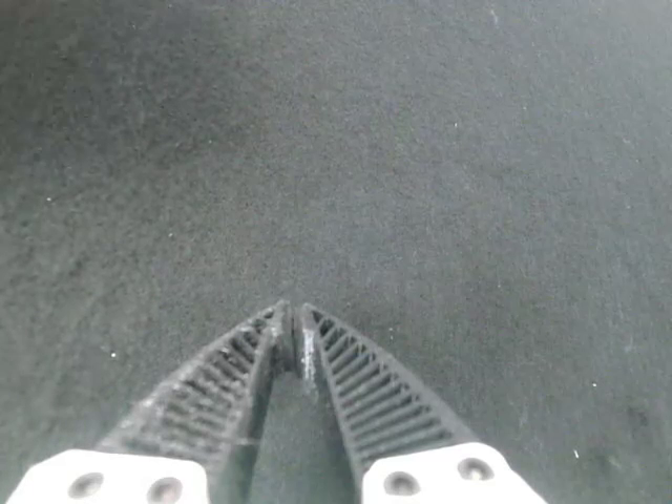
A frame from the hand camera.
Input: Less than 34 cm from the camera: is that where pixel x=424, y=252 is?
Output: Yep
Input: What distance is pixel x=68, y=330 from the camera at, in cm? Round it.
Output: 15
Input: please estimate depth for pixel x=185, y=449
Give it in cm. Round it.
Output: 8
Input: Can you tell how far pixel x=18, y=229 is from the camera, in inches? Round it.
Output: 6
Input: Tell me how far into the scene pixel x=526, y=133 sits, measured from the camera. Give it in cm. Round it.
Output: 24
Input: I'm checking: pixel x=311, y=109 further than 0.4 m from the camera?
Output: Nope
